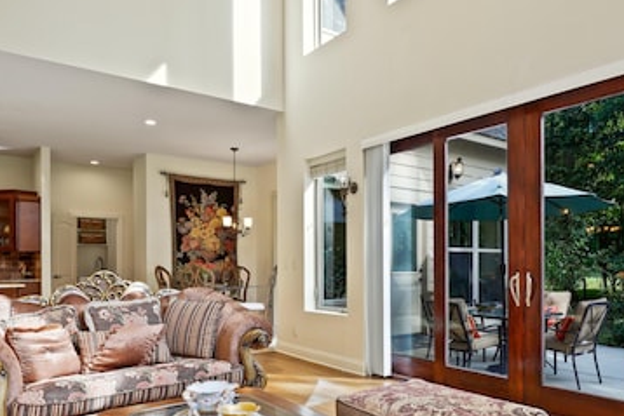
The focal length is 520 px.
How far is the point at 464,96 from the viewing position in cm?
437

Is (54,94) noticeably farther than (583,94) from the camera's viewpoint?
Yes

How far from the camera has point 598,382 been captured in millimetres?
3329

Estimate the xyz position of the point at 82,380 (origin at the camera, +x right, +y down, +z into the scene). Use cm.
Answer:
(-136, 104, 313)

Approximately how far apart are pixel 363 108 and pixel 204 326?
281cm

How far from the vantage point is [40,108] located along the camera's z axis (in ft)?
21.4

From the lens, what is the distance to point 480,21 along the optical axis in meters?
4.30

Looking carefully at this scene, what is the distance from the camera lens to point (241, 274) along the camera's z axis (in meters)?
9.69

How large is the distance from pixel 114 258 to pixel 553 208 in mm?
8346

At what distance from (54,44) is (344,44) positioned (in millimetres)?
2789

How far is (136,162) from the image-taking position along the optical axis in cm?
936

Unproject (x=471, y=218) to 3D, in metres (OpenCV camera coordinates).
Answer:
(1.38, 0.10, 4.37)

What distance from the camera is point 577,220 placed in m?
3.53

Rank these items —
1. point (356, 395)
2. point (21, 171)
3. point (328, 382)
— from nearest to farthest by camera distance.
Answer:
point (356, 395) < point (328, 382) < point (21, 171)

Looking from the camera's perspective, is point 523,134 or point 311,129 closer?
point 523,134

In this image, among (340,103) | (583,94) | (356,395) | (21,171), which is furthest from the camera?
(21,171)

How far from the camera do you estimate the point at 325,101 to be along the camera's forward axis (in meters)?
5.99

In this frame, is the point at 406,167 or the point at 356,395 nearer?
the point at 356,395

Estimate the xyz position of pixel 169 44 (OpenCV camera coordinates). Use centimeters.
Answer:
(-146, -168, 577)

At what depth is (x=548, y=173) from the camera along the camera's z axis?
12.3 feet

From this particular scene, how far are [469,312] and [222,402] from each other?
2670 mm

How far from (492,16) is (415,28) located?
873 millimetres

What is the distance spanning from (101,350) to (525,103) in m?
3.51
